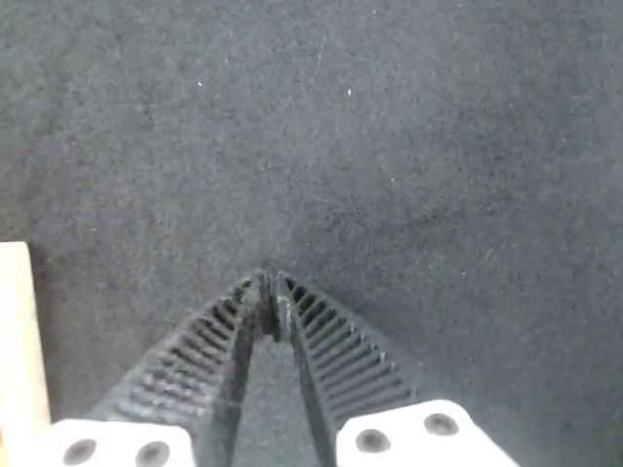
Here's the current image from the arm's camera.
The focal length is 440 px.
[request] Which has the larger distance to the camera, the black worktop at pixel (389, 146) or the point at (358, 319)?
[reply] The black worktop at pixel (389, 146).
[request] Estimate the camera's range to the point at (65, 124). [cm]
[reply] 14.4 cm.
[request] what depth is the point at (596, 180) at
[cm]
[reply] 14.3 cm.
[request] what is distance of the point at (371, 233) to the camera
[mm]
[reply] 143 mm.
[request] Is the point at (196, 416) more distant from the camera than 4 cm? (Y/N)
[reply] Y.
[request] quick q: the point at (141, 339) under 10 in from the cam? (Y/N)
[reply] Y.
